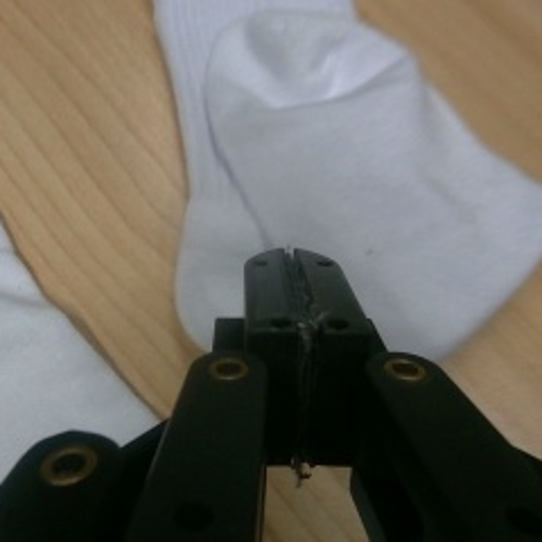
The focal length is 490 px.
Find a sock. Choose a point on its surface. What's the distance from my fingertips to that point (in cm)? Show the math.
Where the fingertips would meet: pixel (277, 299), depth ≈ 11.2 cm
Sock: pixel (371, 186), depth ≈ 13.6 cm
Ahead = object depth - fingertip depth = 13.6 - 11.2 = 2.4 cm
Right of the fingertips ≈ 2.8 cm
Down from the fingertips ≈ -3.0 cm
Total distance = √(ahead² + right² + down²) = √(2.4² + 2.8² + (-3.0)²) = 4.8 cm
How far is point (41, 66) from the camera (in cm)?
15.8
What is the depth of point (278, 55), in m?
0.15
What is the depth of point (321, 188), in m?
0.14
